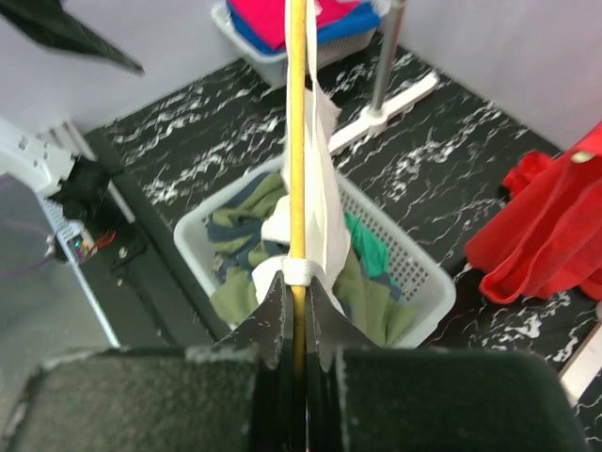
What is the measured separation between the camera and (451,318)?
572 millimetres

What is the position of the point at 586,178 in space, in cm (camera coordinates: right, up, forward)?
(23.7, 4.3, 30.6)

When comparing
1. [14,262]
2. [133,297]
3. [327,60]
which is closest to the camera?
[133,297]

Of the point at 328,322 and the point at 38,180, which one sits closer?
the point at 328,322

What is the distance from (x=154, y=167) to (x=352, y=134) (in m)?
0.406

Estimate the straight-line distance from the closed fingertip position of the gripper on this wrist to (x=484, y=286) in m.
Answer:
0.402

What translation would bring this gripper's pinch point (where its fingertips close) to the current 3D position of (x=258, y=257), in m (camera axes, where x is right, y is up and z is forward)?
(-0.056, -0.015, 0.308)

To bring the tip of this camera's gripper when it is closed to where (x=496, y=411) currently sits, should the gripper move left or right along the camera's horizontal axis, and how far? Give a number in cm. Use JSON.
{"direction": "right", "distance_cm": 1.8}

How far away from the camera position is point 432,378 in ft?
0.106

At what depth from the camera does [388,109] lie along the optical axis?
0.773 m

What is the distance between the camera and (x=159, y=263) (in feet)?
2.076

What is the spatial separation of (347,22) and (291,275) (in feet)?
2.629

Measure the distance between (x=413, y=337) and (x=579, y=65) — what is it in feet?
1.846

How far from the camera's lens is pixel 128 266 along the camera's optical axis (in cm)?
63.2

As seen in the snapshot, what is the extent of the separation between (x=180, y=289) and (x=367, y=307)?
315mm

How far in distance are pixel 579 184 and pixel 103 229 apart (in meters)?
0.678

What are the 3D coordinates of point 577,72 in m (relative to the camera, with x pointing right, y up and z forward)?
(0.475, 0.274, 0.636)

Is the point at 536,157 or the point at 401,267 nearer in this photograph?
the point at 401,267

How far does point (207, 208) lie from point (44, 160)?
0.772 feet

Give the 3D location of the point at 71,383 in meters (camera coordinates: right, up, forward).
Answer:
(-0.021, -0.014, 0.032)

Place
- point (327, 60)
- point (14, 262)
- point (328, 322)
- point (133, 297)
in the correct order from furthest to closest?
point (327, 60) → point (14, 262) → point (133, 297) → point (328, 322)

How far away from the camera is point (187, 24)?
82.3 cm

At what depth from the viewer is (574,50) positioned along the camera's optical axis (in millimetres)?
621

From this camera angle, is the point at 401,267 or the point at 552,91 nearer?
the point at 401,267

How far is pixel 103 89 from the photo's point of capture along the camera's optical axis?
81.5 cm

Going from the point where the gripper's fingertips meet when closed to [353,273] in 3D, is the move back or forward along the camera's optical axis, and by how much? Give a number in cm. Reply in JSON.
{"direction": "forward", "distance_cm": 31.1}

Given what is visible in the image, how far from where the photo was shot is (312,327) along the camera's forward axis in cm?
8.9
